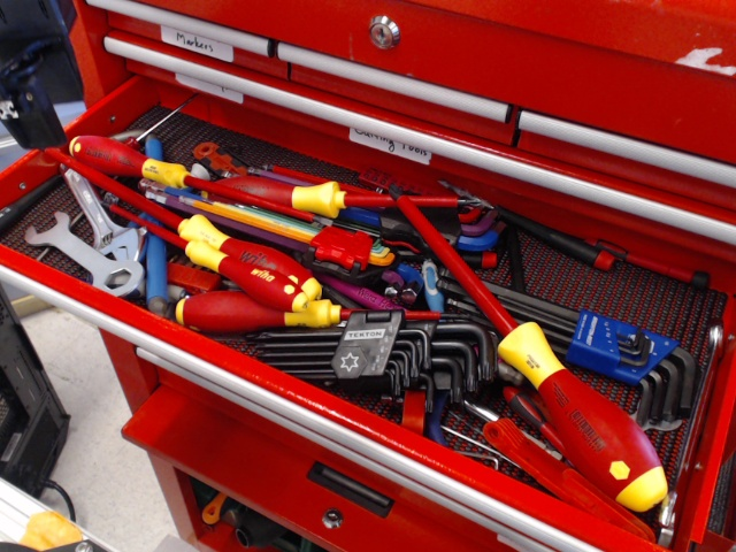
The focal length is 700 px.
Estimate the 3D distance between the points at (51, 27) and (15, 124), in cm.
6.0
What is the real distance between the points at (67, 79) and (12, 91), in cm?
8.1
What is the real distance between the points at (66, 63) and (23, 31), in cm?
5.9
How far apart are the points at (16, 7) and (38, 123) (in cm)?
6.4
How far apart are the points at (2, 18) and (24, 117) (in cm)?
5.4
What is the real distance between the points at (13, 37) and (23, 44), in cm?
1.3
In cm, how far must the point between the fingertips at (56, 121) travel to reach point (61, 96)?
2.7
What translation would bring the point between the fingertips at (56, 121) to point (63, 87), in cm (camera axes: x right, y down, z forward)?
-0.2, -2.5, 1.4
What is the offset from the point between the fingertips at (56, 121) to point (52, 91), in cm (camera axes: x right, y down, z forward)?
-0.9, -2.3, 1.4
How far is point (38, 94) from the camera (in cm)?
38.9
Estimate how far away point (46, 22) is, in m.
0.39
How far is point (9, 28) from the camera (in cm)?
38.7
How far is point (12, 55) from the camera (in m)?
0.38
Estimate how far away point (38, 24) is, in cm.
38.8
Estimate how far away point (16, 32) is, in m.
0.39
